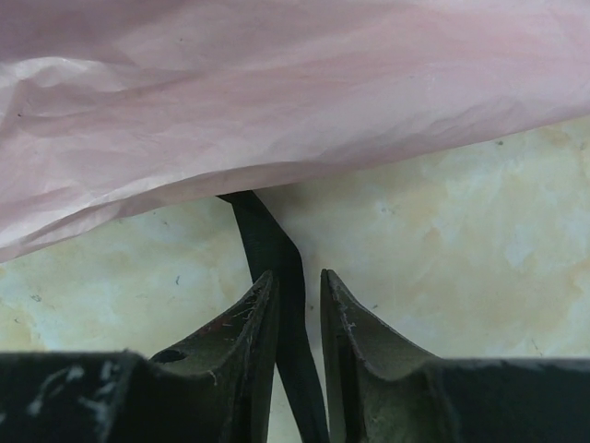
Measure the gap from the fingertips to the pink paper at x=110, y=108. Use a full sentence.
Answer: The gap from the gripper tips to the pink paper at x=110, y=108 is around 84 mm.
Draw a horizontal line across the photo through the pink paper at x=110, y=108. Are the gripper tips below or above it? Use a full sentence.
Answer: The gripper tips appear below the pink paper at x=110, y=108 in the photo.
